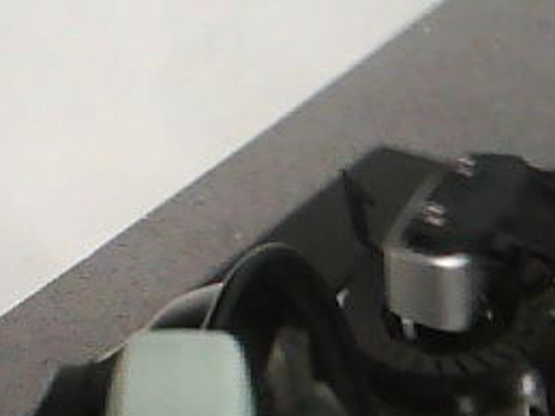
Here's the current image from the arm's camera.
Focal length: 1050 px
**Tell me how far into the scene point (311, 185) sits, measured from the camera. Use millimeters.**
743 millimeters

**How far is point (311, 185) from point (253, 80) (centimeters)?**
10 centimeters

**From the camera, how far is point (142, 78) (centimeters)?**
71 centimeters

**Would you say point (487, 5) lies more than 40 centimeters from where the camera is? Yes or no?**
yes

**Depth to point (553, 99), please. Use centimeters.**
78 centimeters

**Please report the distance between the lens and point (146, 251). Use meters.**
0.71 meters

